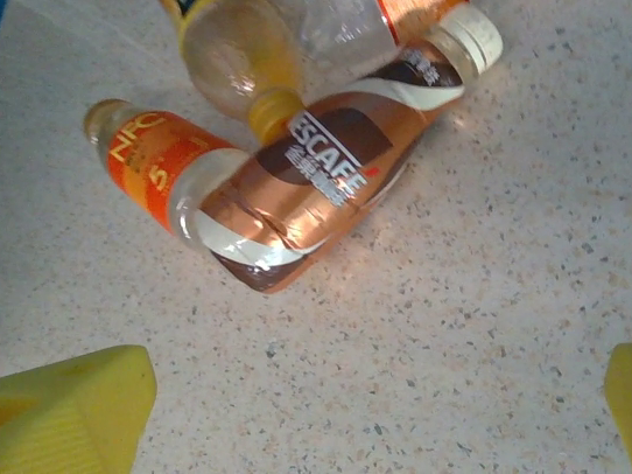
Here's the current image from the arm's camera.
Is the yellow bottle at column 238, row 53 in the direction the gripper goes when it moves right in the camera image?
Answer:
No
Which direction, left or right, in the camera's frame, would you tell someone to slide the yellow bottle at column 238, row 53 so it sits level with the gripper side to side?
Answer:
Right
